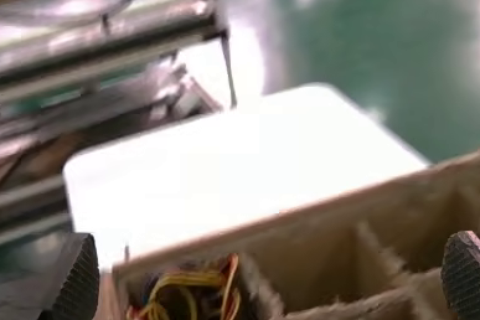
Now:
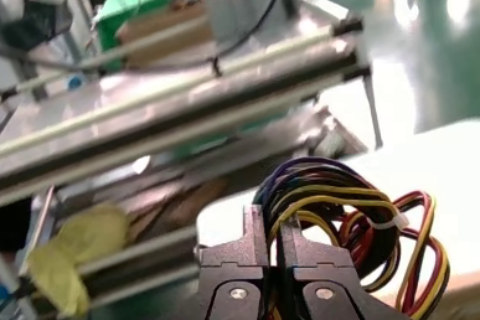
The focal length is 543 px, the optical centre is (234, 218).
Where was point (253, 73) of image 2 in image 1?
[116, 28]
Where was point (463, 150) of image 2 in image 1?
[307, 112]
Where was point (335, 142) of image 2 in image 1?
[192, 100]
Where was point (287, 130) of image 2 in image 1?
[145, 87]
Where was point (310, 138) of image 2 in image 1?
[169, 95]
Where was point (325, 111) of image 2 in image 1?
[182, 69]
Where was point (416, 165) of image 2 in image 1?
[267, 124]
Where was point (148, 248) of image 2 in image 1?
[5, 200]
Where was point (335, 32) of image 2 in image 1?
out of view
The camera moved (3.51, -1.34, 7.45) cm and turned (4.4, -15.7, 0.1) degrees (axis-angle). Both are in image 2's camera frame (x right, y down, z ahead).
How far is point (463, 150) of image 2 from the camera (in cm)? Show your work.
Same point in image 1: (307, 112)
Lens distortion: small
Without the rotation = (307, 112) rotated by (-4.4, 15.7, -0.1) degrees = (466, 148)
Parallax in x = 466 − 463 = 3 px, too small to triangulate
Estimated depth ≈ 97.4 cm
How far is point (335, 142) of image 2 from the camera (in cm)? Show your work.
Same point in image 1: (192, 100)
Lens distortion: small
Without the rotation = (192, 100) rotated by (-4.4, 15.7, -0.1) degrees = (342, 142)
Parallax in x = 342 − 335 = 7 px, too small to triangulate
Estimated depth ≈ 181.5 cm
